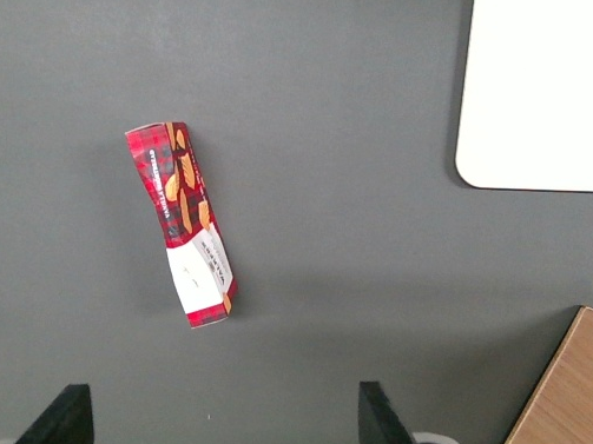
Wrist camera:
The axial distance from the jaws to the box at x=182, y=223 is 32.0cm.
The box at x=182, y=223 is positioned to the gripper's left.
